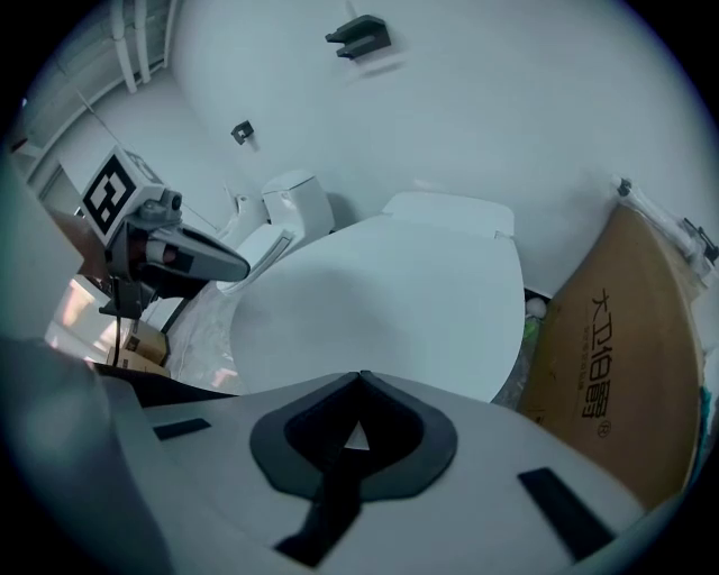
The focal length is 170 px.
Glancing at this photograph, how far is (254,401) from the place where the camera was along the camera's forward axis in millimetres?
61

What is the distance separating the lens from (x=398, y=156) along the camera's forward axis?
57.6cm

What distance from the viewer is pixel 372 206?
34.95 inches

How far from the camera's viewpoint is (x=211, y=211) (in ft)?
5.20

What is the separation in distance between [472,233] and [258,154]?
159.9 cm

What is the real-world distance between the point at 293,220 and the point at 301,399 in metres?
0.90

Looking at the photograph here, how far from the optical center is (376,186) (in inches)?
30.01

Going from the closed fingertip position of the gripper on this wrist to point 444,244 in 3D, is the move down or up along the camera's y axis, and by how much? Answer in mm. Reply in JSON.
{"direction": "up", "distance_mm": 158}

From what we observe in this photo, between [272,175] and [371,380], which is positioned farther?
[272,175]

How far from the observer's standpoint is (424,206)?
485 millimetres

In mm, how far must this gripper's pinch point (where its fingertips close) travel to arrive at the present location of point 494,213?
550

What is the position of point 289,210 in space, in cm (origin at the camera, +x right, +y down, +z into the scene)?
(-36.2, -40.5, 78.2)

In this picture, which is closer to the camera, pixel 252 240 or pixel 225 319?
pixel 252 240

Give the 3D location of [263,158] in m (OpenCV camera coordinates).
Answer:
(-0.777, -1.053, 1.051)

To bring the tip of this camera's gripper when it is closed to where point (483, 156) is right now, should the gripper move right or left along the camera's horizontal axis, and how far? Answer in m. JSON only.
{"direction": "right", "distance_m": 0.406}

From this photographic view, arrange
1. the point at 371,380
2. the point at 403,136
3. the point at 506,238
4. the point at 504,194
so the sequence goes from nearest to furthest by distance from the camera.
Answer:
the point at 371,380 < the point at 506,238 < the point at 504,194 < the point at 403,136

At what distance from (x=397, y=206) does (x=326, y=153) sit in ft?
1.91

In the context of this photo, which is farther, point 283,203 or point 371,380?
point 283,203

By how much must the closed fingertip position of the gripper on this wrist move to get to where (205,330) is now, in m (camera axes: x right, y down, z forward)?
(-1.452, 0.331, 1.135)

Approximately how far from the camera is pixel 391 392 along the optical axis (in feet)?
0.26

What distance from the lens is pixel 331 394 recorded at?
0.259 feet

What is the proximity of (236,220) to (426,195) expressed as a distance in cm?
162.3

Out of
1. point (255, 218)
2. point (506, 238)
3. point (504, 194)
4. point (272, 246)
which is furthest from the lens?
point (255, 218)

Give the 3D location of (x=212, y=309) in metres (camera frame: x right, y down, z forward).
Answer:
(-1.482, 0.196, 1.386)

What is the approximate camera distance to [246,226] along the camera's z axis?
1.33m

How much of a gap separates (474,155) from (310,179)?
27.12 inches

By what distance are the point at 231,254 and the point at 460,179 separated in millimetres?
715
